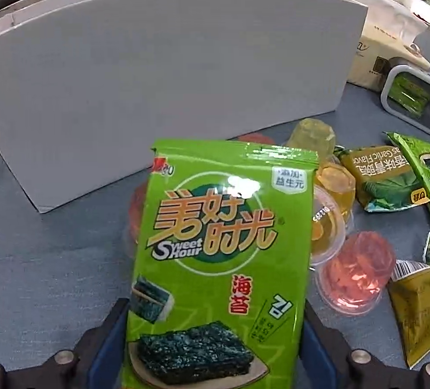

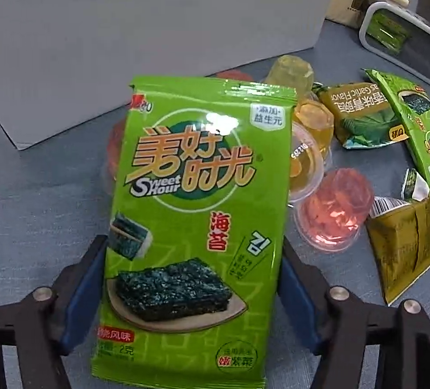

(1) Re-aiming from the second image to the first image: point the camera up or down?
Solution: Up.
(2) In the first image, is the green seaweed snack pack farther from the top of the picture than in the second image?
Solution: Yes.
